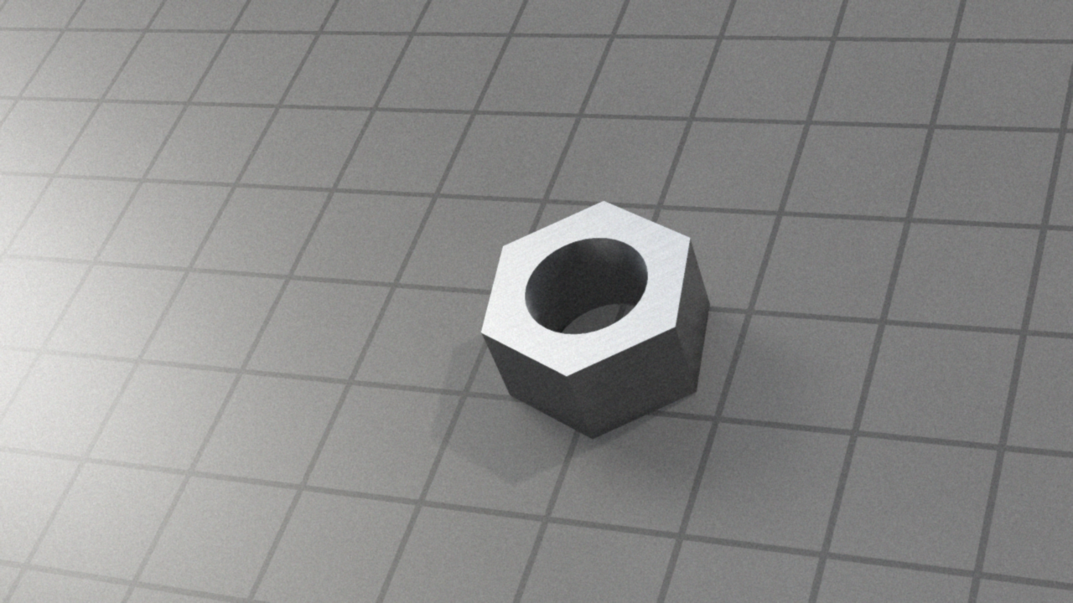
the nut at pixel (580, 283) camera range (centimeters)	36.1
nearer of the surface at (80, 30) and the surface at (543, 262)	surface at (543, 262)
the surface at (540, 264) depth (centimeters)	35.2
